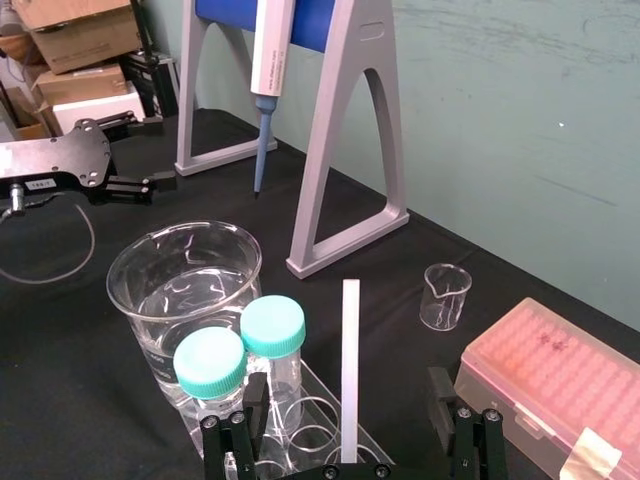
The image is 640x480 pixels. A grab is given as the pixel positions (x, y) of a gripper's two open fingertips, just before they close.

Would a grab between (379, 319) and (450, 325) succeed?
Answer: No

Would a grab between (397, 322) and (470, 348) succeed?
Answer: No

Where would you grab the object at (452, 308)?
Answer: [[408, 293], [476, 312]]

